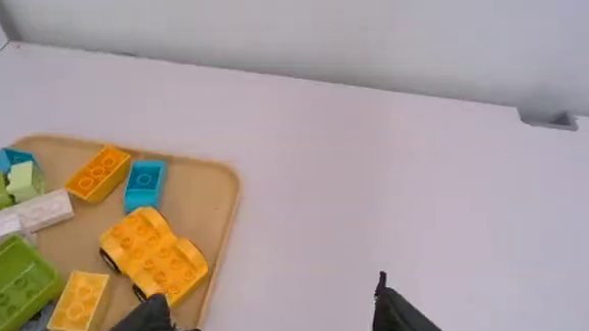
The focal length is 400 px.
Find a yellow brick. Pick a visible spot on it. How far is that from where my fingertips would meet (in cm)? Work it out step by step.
Where the fingertips would meet: pixel (272, 312), depth ≈ 9.5 cm
Yellow brick: pixel (79, 305), depth ≈ 31.6 cm
Ahead = object depth - fingertip depth = 31.6 - 9.5 = 22.1 cm
Right of the fingertips ≈ -15.2 cm
Down from the fingertips ≈ 7.6 cm
Straight-line distance = √(ahead² + right² + down²) = √(22.1² + (-15.2)² + 7.6²) = 27.9 cm
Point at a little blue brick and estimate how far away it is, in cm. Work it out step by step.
Pixel: (144, 183)
Edges: (126, 183), (162, 190)
Span in the image = √((162 - 126)² + (190 - 183)²) = 37 px
Real span ≈ 3.8 cm
Depth = focal length · real span / span in the image = 400 · 3.8 / 37 = 41.1 cm
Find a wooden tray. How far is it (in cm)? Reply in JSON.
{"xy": [211, 199], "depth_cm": 41.1}
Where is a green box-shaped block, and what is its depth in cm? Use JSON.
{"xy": [2, 290], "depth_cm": 32.3}
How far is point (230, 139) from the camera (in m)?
0.469
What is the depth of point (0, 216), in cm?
37.6
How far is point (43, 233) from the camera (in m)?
0.381
